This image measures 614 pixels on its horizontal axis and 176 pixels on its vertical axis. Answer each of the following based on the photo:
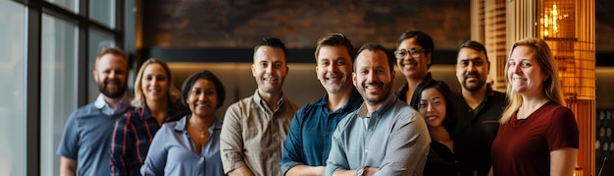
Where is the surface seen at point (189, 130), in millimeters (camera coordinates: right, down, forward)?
(-623, 224, 4973)

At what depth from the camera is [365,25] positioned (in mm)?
9000

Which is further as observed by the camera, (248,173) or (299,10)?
(299,10)

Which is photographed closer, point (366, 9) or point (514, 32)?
point (514, 32)

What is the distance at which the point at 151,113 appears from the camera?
18.6 ft

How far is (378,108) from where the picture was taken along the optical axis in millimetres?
3641

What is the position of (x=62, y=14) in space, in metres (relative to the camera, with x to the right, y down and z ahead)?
(-1.83, -0.55, 7.01)

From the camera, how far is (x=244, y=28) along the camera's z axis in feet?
29.7

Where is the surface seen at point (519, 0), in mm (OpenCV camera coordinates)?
(1147, -471, 5051)

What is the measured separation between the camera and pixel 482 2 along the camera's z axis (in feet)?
20.3

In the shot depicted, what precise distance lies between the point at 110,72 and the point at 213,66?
10.8ft

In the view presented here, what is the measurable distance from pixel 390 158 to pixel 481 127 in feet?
3.31

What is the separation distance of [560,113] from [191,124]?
6.93ft

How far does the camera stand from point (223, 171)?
15.9 feet

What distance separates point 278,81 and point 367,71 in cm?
90

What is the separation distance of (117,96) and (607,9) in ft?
16.5

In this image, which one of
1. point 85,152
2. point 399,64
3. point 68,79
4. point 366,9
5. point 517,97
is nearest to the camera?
point 517,97

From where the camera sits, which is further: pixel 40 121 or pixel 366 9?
pixel 366 9

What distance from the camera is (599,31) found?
872cm

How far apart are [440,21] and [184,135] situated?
460 centimetres

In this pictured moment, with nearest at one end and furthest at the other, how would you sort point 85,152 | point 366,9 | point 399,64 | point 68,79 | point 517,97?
point 517,97 < point 399,64 < point 85,152 < point 68,79 < point 366,9

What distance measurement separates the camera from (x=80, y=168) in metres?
5.73

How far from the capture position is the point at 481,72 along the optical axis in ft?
15.5
